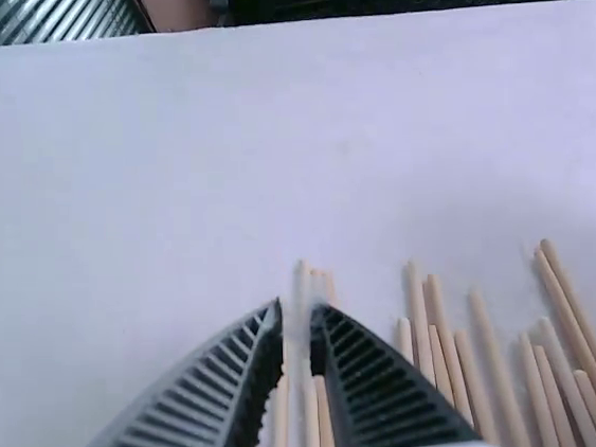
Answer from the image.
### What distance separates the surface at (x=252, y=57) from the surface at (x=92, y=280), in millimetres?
approximately 218 millimetres

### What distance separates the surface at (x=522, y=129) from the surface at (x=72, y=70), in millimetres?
approximately 349 millimetres

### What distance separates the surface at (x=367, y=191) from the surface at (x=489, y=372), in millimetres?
approximately 117 millimetres

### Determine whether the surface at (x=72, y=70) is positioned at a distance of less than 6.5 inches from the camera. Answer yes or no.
no

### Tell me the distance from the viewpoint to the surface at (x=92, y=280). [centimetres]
approximately 26 centimetres

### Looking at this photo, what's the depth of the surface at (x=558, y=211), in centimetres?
approximately 25 centimetres

